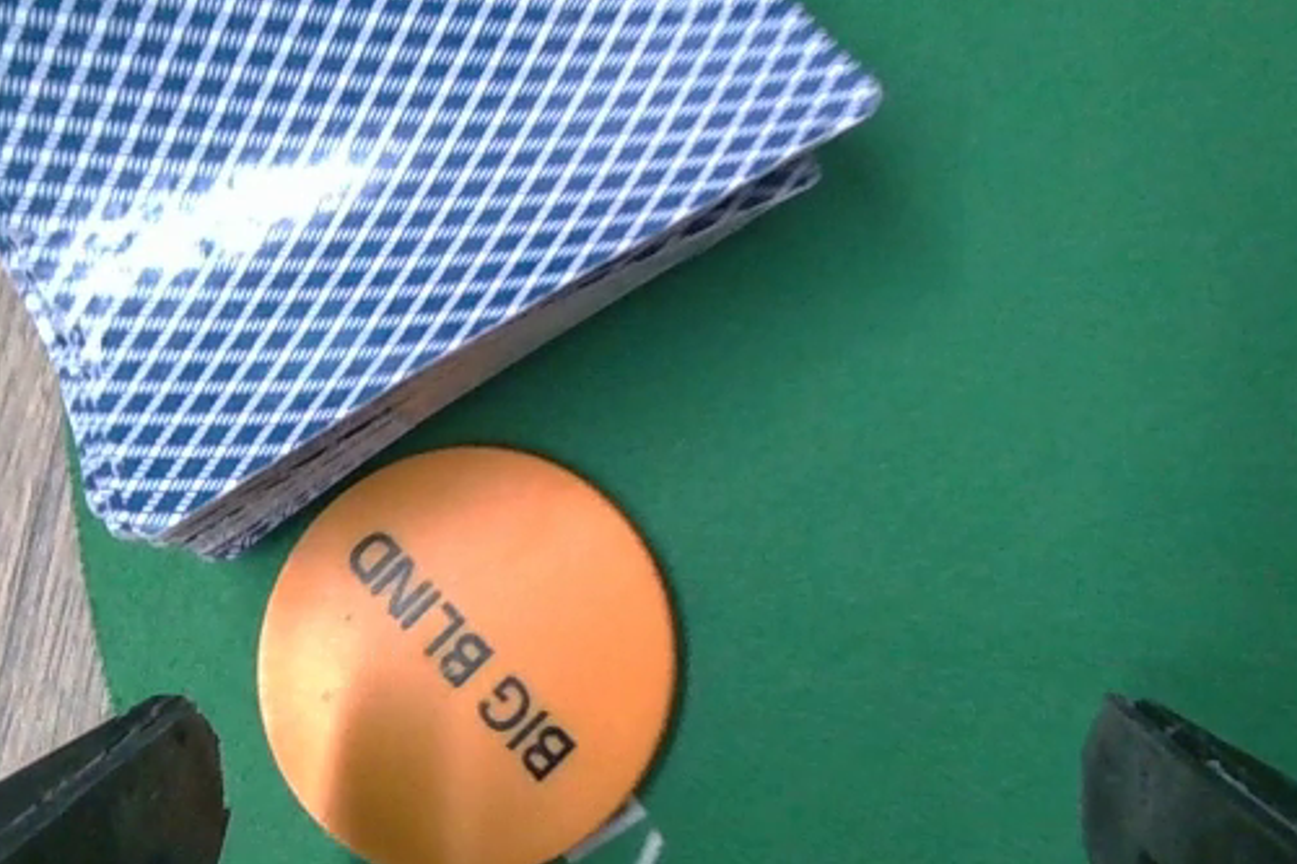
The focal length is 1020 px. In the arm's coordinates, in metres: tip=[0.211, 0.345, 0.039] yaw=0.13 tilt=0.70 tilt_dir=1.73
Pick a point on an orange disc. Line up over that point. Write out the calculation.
Orange disc: pixel (470, 631)
Going straight down, the gripper lands at: (655, 747)
Error right in the picture ≈ -0.021 m
Error up in the picture ≈ 0.012 m
Picture right, in the arm's axes = (cos(yaw), sin(yaw)) = (cos(0.13), sin(0.13)) = (0.992, 0.130)
Picture up, in the arm's axes = (-sin(yaw), cos(yaw)) = (-0.130, 0.992)
Move = error right · picture right + error up · picture up = -0.021 · (0.992, 0.130) + 0.012 · (-0.130, 0.992) = (-0.022, 0.009) m
New position = tip + move = (0.211, 0.345) + (-0.022, 0.009) = (0.189, 0.354) m
Distance to move = √((-0.022)² + 0.009²) = 0.024 m
Lined up before the move (within 0.02 m)? 0.024 ≥ 0.02, so no
